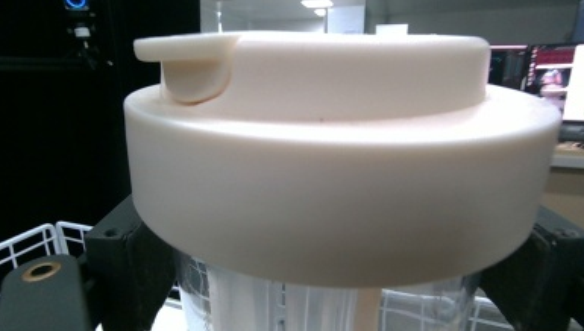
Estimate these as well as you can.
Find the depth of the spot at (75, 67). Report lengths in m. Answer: 1.153 m
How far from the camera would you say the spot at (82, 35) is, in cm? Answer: 114.0 cm
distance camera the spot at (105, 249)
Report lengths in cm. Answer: 6.8 cm
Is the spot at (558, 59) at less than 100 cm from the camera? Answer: No
